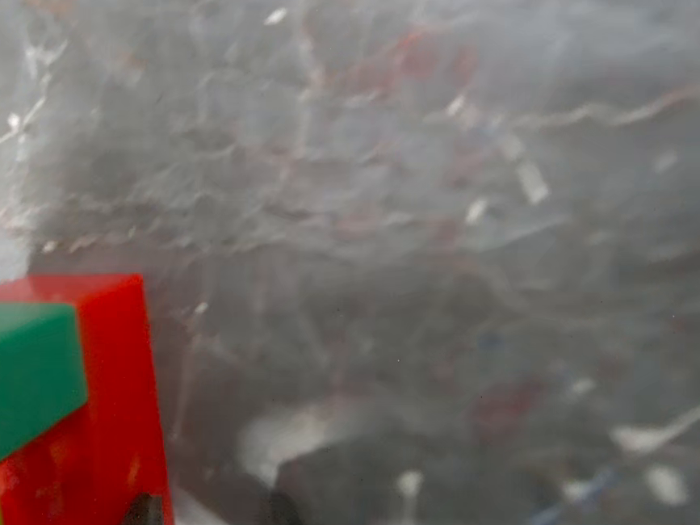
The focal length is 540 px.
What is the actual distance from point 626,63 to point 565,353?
0.036 m

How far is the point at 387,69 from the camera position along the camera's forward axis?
8.0 cm

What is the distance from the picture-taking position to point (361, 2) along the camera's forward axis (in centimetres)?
7.9

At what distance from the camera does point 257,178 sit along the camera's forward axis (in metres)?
0.089

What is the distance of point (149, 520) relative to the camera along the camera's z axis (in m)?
0.084

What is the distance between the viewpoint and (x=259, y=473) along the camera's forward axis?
0.328 ft

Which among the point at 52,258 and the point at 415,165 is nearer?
the point at 415,165

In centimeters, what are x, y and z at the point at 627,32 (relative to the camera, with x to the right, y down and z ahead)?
(3.2, -2.6, 7.4)

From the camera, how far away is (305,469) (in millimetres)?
97

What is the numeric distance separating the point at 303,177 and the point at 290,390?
0.034m

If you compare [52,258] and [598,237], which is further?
[52,258]

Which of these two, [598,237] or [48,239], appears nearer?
[598,237]

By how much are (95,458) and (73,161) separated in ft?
0.168

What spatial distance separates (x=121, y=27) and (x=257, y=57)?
0.028 m

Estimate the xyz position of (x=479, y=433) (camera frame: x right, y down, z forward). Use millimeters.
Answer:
(17, 23, 89)

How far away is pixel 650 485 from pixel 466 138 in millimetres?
48

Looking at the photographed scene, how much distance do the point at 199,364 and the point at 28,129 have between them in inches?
2.23

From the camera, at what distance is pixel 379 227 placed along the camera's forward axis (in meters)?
0.086

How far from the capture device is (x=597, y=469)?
0.086 meters

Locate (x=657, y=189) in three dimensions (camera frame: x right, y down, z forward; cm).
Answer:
(3.6, -0.9, 7.7)

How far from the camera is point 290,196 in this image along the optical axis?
8.8 centimetres
